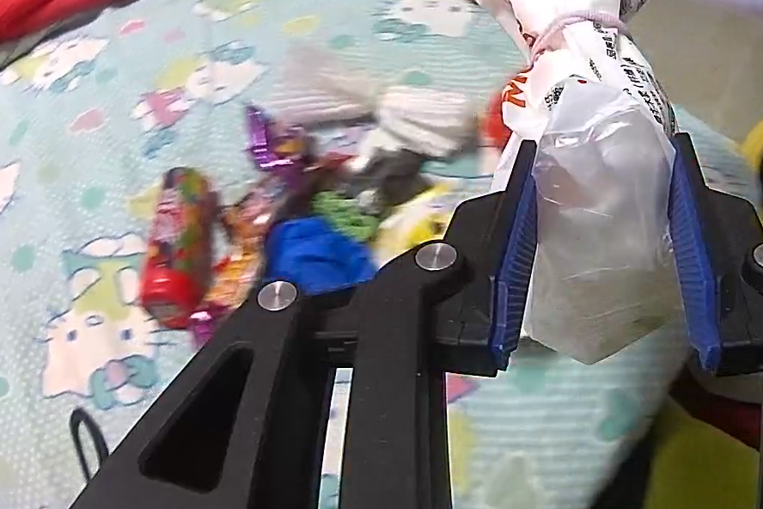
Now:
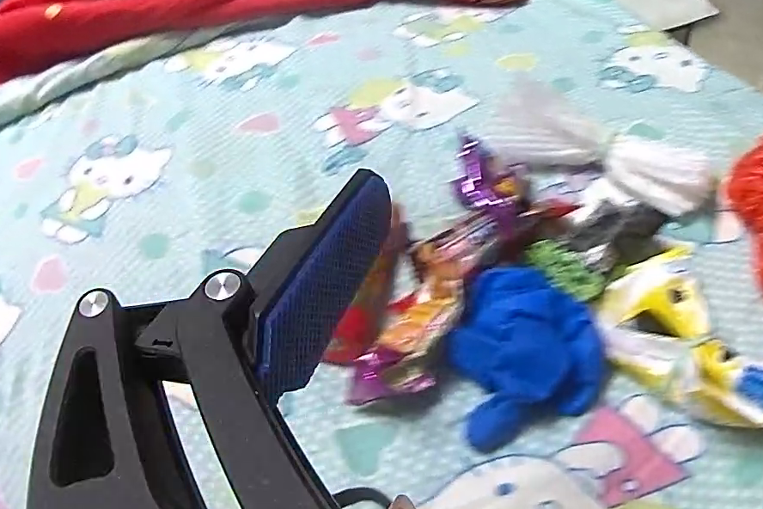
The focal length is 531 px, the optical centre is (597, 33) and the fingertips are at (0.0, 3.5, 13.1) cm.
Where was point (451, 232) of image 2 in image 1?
[251, 195]
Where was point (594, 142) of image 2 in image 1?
[365, 96]
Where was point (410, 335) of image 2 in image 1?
[229, 291]
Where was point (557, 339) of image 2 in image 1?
[342, 276]
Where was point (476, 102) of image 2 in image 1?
[266, 70]
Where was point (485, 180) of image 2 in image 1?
[270, 144]
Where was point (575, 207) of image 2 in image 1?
[351, 157]
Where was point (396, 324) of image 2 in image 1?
[218, 283]
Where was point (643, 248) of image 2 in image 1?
[409, 187]
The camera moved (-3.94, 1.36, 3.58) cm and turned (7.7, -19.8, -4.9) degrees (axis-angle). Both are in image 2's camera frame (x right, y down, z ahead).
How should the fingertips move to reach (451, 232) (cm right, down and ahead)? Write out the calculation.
In image 1: (251, 195)
Lens distortion: too large to triangulate
Depth: about 24.7 cm
Right of the camera: about -7.4 cm
Down from the camera: about 10.1 cm
From the fingertips = (right, down, depth) - fingertips = (-7.4, 10.1, 24.7) - (0.0, 3.5, 13.1) = (-7.4, 6.6, 11.6) cm
Between the fingers? no
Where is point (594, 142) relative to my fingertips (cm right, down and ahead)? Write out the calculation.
In image 1: (365, 96)
Lens distortion: too large to triangulate
Depth: about 31.8 cm
Right of the camera = (x - centre x) * depth / focal length = (594 - 597) * 31.8 / 531 = -0.2 cm
Down from the camera = (y - centre y) * depth / focal length = (142 - 33) * 31.8 / 531 = 6.5 cm
From the fingertips = (right, down, depth) - fingertips = (-0.2, 6.5, 31.8) - (0.0, 3.5, 13.1) = (-0.2, 3.0, 18.7) cm
Between the fingers? no
